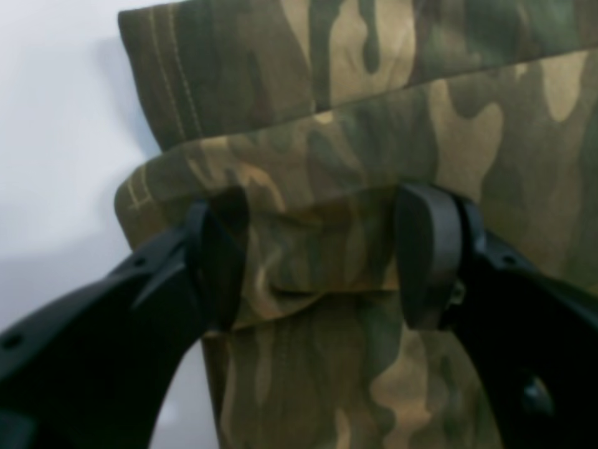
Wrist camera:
Depth to the point at x=79, y=128, please. 151 mm
How far does the point at x=245, y=396 lie from the point of view of this shot? 131 mm
Camera-wise, the point at x=153, y=252 or the point at x=268, y=381, which is closer? the point at x=153, y=252
please estimate depth for the point at x=321, y=267 119 mm
Need depth of the point at x=138, y=24 from the camera. 118 mm
